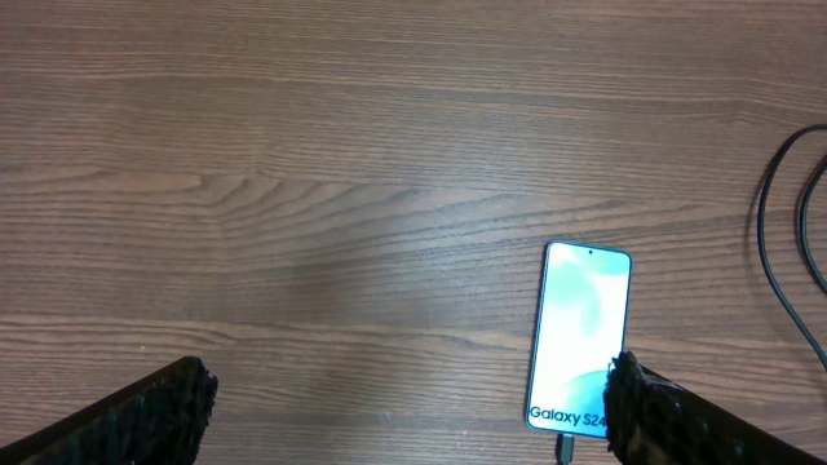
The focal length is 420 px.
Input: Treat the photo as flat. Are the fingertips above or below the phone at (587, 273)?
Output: below
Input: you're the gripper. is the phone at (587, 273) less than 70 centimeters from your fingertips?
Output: yes
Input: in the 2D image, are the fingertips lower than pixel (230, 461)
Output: no
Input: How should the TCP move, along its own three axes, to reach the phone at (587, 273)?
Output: 14.8 centimeters right / 11.7 centimeters down / 23.8 centimeters forward
